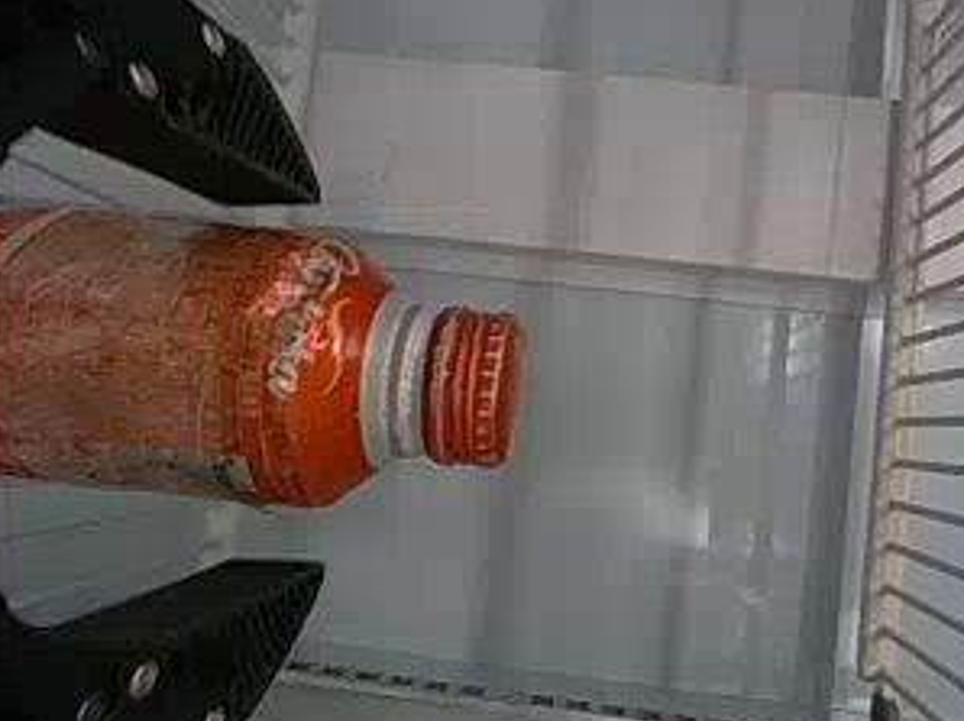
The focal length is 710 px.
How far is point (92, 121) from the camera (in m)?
0.130
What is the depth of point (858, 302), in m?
0.310
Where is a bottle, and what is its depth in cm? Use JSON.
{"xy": [211, 363], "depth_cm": 14.0}
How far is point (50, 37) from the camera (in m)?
0.108
